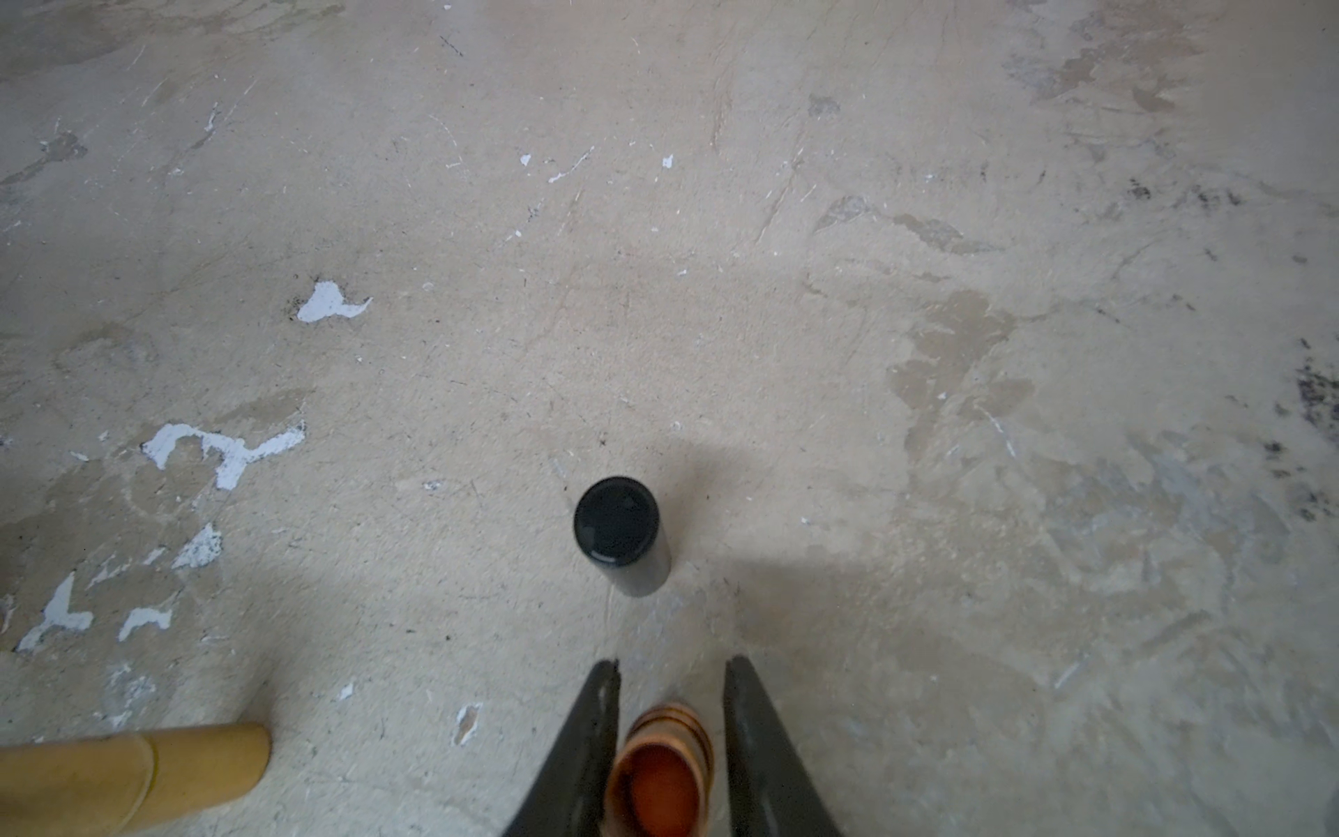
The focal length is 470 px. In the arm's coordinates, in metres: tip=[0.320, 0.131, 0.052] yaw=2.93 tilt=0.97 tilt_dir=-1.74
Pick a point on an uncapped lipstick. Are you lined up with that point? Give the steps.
Uncapped lipstick: pixel (660, 775)
Where the gripper would land if lowered vertically: (678, 689)
Gap right in the picture ≈ -0.001 m
Gap up in the picture ≈ -0.013 m
Picture right, in the arm's axes = (cos(yaw), sin(yaw)) = (cos(2.93), sin(2.93)) = (-0.978, 0.210)
Picture up, in the arm's axes = (-sin(yaw), cos(yaw)) = (-0.210, -0.978)
Move = gap right · picture right + gap up · picture up = -0.001 · (-0.978, 0.210) + (-0.013) · (-0.210, -0.978) = (0.004, 0.013) m
New position = tip + move = (0.320, 0.131) + (0.004, 0.013) = (0.324, 0.144) m
Length of the move = √(0.004² + 0.013²) = 0.014 m
Lined up (within 0.02 m)? 0.014 < 0.02, so yes
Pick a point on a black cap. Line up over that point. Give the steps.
Black cap: pixel (622, 533)
Where the gripper would land if lowered vertically: (678, 689)
Gap right in the picture ≈ -0.010 m
Gap up in the picture ≈ 0.028 m
Picture right, in the arm's axes = (cos(yaw), sin(yaw)) = (cos(2.93), sin(2.93)) = (-0.978, 0.210)
Picture up, in the arm's axes = (-sin(yaw), cos(yaw)) = (-0.210, -0.978)
Move = gap right · picture right + gap up · picture up = -0.010 · (-0.978, 0.210) + 0.028 · (-0.210, -0.978) = (0.004, -0.029) m
New position = tip + move = (0.320, 0.131) + (0.004, -0.029) = (0.324, 0.102) m
Length of the move = √(0.004² + (-0.029)²) = 0.029 m
Lined up already (within 0.02 m)? 0.029 ≥ 0.02, so no
